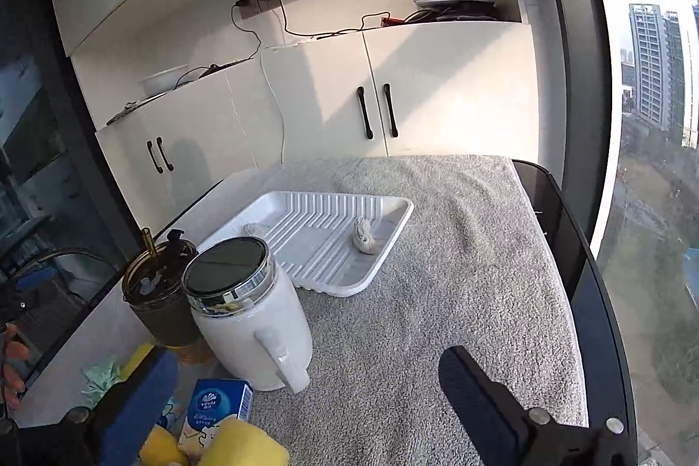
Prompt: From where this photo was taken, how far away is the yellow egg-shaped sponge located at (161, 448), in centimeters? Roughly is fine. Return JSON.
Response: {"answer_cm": 20}

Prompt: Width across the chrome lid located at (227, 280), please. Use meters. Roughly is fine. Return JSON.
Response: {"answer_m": 0.07}

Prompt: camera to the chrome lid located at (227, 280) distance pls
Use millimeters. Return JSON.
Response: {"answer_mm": 219}

